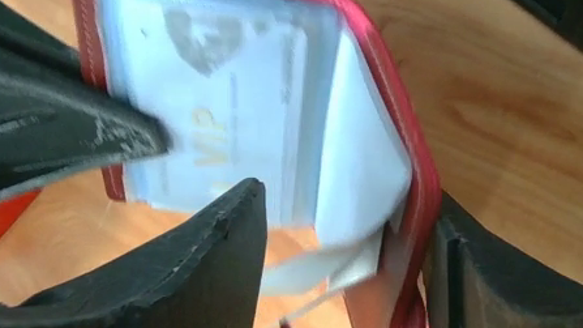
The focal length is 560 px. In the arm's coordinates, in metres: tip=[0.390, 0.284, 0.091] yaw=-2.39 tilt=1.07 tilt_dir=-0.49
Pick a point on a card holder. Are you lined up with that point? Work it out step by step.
Card holder: pixel (374, 167)
Going straight down, the gripper lands at: (448, 190)
Offset right in the image ≈ 0.015 m, ignoring height (the point only appears left of the landing spot because of the viewpoint)
Offset up in the image ≈ 0.007 m
Image right, in the arm's axes = (cos(yaw), sin(yaw)) = (cos(-2.39), sin(-2.39)) = (-0.731, -0.683)
Image up, in the arm's axes = (-sin(yaw), cos(yaw)) = (0.683, -0.731)
Move = offset right × image right + offset up × image up = 0.015 × (-0.731, -0.683) + 0.007 × (0.683, -0.731) = (-0.006, -0.015) m
New position = tip + move = (0.390, 0.284) + (-0.006, -0.015) = (0.384, 0.269) m
Distance to move = √((-0.006)² + (-0.015)²) = 0.016 m
Lined up (within 0.02 m)? 0.016 < 0.02, so yes
